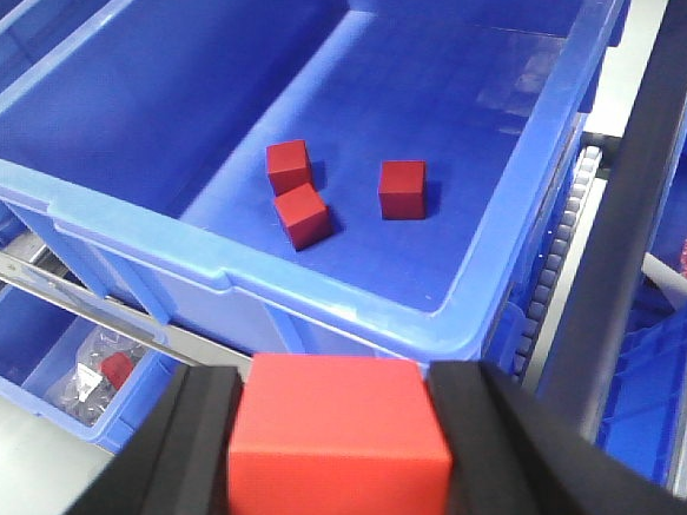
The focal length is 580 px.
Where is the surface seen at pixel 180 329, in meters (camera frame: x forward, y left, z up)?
(0.448, 0.125, -0.055)

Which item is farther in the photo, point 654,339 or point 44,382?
point 44,382

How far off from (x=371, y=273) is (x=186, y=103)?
235 millimetres

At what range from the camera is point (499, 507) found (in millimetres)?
76

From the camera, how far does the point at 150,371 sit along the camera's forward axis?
91.1cm

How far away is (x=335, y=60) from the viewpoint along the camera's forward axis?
2.120 feet

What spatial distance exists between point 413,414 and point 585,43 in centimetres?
30.6

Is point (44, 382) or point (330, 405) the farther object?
point (44, 382)

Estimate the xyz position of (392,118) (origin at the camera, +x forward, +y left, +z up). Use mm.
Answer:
(570, -49, 137)

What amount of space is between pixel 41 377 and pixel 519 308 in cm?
94.9

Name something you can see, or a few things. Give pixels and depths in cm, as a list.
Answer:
- dark upright post (638,205): 45.1 cm
- red cube (337,450): 8.7 cm
- large blue bin (131,222): 30.3 cm

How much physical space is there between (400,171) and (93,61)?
25.1 centimetres

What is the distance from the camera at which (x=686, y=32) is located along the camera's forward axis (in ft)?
1.85

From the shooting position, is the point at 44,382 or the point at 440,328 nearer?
the point at 440,328

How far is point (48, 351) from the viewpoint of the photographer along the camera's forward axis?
1.09 m

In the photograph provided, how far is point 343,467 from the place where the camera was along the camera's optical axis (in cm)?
8.7

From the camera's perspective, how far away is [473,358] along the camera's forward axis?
23.8 centimetres

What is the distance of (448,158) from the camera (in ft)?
1.72
